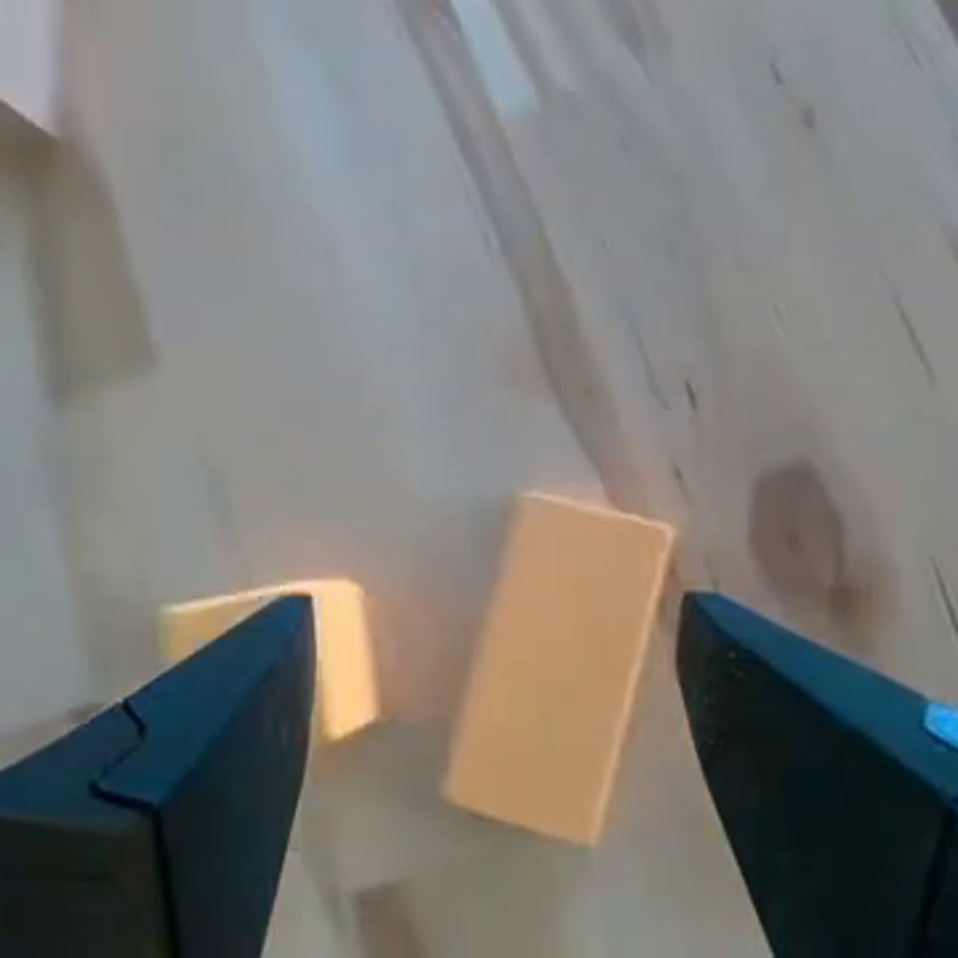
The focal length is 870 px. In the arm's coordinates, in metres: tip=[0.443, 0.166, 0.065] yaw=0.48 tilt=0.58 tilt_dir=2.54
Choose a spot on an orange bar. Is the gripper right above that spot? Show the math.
Orange bar: pixel (560, 663)
Going straight down, the gripper lands at: (560, 624)
Error right in the image ≈ 0.000 m
Error up in the image ≈ -0.007 m
Image right, in the arm's axes = (cos(yaw), sin(yaw)) = (cos(0.48), sin(0.48)) = (0.887, 0.462)
Image up, in the arm's axes = (-sin(yaw), cos(yaw)) = (-0.462, 0.887)
Move = error right × image right + error up × image up = 0.000 × (0.887, 0.462) + (-0.007) × (-0.462, 0.887) = (0.003, -0.006) m
Goal = tip + move = (0.443, 0.166) + (0.003, -0.006) = (0.446, 0.160) m
Distance to move = √(0.003² + (-0.006)²) = 0.007 m
Lined up (within 0.02 m)? 0.007 < 0.02, so yes
